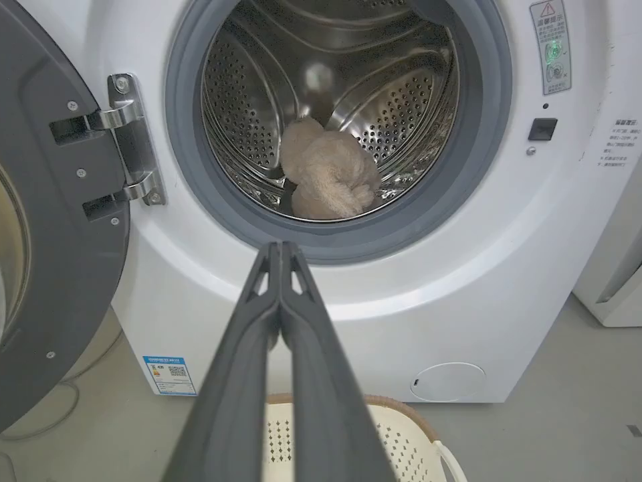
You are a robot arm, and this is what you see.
Input: Which is further into the scene, the point at (497,168) or the point at (118,229)? Reply in plain English.
Output: It would be the point at (497,168).
Input: Estimate how far from the lens the point at (433,361) is. Reply in plain English.
Output: 50.8 cm or so.
Input: At what distance from the camera does the point at (620,290) appear? Reply in plain English.
Output: Depth: 70.0 cm.
